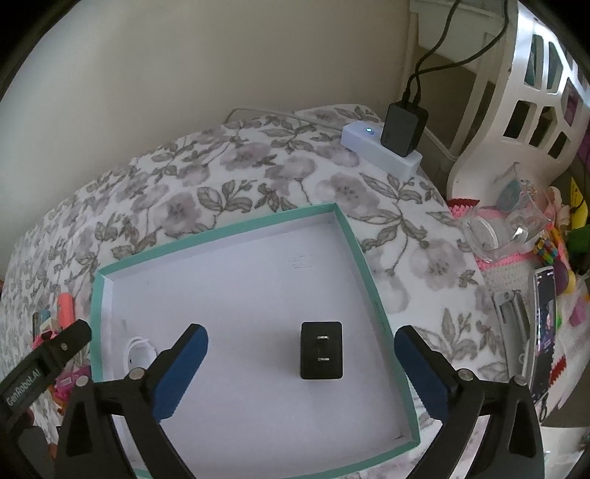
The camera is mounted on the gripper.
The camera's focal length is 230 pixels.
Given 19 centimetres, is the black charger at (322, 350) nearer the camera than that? Yes.
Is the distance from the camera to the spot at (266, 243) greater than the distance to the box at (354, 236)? Yes.
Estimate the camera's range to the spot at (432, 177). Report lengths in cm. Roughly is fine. Approximately 34 centimetres.
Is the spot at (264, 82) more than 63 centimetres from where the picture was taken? No.
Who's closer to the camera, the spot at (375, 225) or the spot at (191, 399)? The spot at (191, 399).
